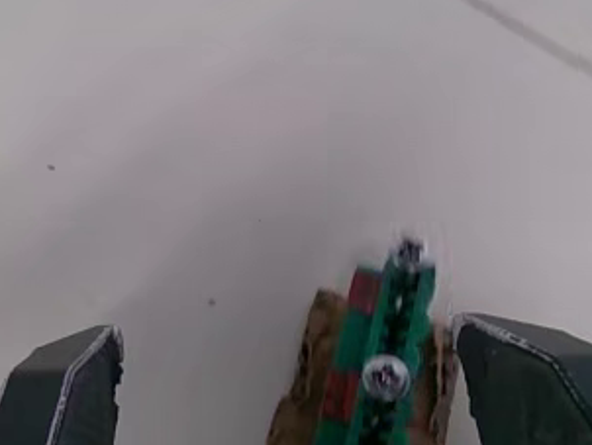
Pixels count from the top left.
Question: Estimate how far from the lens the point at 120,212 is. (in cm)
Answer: 13.3 cm

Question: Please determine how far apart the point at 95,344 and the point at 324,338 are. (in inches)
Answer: 1.7 in

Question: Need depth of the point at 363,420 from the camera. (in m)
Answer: 0.106 m

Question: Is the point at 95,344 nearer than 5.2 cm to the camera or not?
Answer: no

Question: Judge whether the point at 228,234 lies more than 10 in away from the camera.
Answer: no

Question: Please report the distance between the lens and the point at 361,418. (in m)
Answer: 0.106 m

